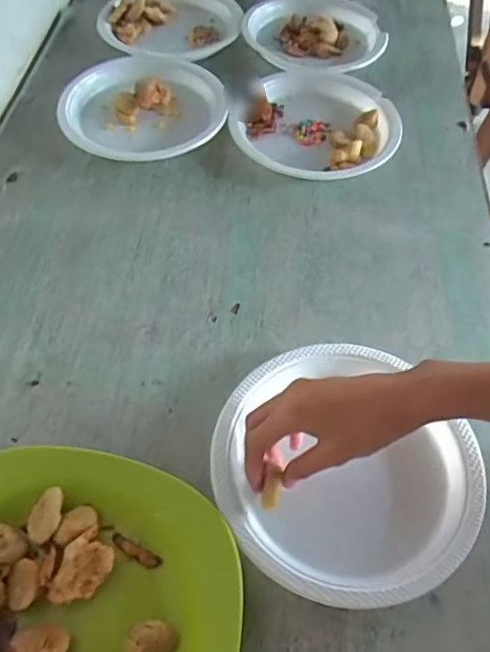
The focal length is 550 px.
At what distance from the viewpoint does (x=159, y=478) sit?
413mm

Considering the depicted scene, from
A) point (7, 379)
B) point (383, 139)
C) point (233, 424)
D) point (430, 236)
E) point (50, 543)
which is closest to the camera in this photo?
point (50, 543)

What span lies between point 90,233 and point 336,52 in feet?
1.526

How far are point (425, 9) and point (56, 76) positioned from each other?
602mm

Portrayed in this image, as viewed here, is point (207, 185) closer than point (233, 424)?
No

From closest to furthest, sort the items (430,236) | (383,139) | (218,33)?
(430,236)
(383,139)
(218,33)

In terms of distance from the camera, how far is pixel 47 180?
63.1cm

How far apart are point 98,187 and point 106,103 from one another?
142mm

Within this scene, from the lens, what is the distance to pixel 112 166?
24.79 inches

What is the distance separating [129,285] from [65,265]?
72mm

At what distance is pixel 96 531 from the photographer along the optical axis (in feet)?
1.335

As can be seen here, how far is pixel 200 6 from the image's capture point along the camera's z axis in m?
0.840

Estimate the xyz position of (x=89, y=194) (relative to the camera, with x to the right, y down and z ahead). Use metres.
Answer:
(-0.177, -0.150, 0.626)

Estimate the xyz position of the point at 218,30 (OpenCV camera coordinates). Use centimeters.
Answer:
(-3.9, -43.9, 81.0)

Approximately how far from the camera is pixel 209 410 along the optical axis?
18.82 inches

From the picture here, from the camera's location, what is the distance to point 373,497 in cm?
45.7

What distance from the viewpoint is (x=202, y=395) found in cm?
48.5

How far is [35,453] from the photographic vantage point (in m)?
0.420

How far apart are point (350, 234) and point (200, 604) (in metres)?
0.387

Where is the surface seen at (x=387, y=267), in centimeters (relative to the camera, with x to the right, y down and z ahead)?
(14.9, -6.2, 57.2)

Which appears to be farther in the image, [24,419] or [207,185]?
[207,185]

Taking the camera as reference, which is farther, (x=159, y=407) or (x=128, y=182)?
(x=128, y=182)

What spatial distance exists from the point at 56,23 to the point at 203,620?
2.748ft
